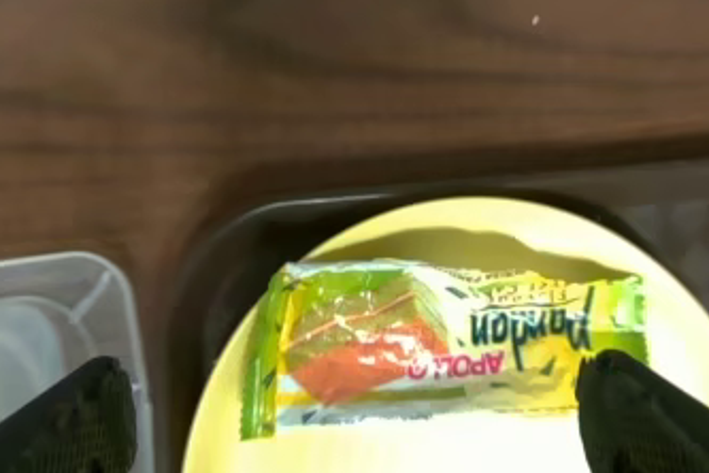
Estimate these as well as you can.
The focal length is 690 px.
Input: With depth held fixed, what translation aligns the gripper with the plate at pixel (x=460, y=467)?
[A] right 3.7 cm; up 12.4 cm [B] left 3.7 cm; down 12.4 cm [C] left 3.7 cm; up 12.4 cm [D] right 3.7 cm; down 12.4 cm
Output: D
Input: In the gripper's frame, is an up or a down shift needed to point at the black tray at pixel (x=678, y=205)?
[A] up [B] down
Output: B
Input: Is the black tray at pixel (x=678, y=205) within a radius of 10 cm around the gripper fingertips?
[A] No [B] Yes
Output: A
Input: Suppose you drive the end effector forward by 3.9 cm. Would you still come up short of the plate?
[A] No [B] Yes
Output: B
